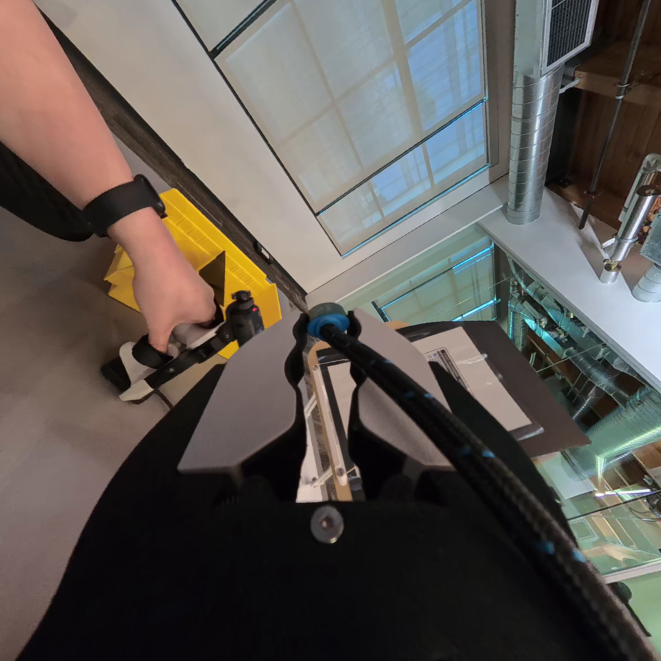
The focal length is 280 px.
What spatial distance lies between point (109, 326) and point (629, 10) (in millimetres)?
3673

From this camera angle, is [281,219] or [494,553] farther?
[281,219]

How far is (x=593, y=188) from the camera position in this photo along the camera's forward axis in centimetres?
237.5

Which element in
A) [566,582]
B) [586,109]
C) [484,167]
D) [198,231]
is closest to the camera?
[566,582]

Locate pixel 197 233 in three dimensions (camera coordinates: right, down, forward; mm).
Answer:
(-257, -191, 539)

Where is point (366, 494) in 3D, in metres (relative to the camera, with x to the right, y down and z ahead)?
(0.047, 0.214, 0.367)

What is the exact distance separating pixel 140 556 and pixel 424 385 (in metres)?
0.075

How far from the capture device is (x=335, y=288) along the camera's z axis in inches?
151.37

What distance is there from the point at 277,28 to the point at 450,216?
8.209 ft

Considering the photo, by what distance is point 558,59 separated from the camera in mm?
1853

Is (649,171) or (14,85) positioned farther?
(649,171)

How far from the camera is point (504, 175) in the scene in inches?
132.88

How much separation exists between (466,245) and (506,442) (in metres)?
4.076

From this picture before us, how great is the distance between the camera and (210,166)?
2.554 m

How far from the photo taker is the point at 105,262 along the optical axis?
1.340 feet

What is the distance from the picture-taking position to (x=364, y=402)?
0.261 feet

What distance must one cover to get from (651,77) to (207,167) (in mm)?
3344

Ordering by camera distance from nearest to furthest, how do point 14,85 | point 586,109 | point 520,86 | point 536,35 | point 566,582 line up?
1. point 566,582
2. point 14,85
3. point 536,35
4. point 520,86
5. point 586,109

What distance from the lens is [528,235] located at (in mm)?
3017

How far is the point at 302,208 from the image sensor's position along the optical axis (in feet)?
10.114

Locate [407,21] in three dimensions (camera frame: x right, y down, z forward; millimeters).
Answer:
(620, -2487, 2218)

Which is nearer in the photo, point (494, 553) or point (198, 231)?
point (494, 553)

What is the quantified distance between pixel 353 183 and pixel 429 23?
1.318 meters
